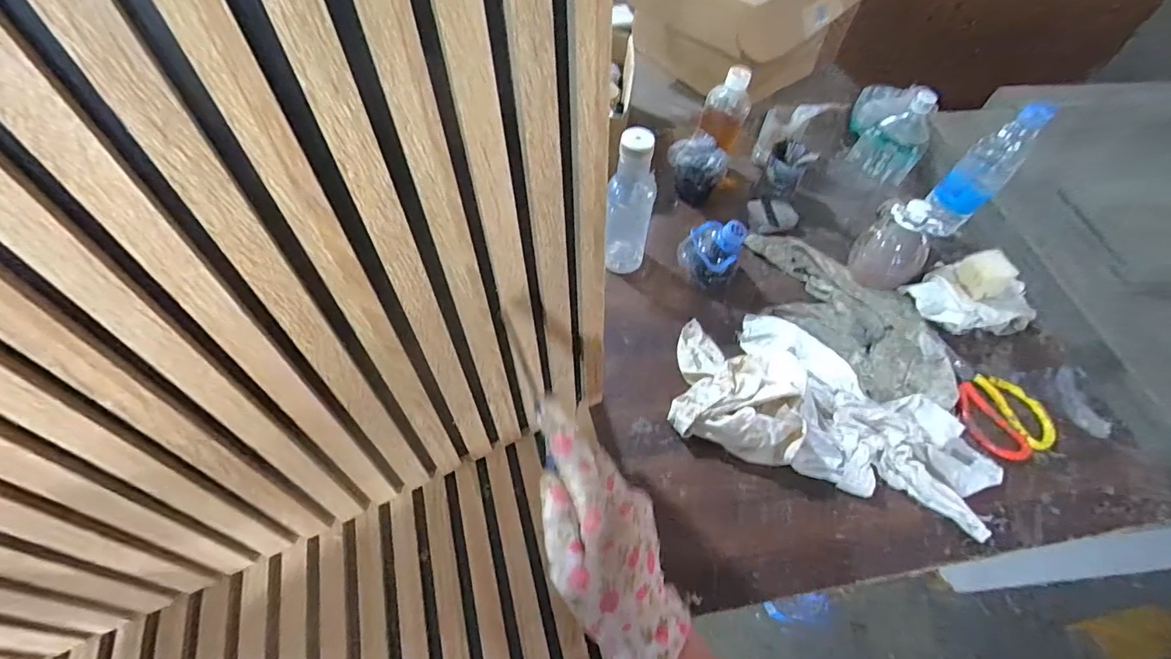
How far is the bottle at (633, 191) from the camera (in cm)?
66.2
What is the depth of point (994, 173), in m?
0.684
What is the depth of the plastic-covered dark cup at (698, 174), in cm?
79.7
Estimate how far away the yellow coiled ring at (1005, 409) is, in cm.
62.5
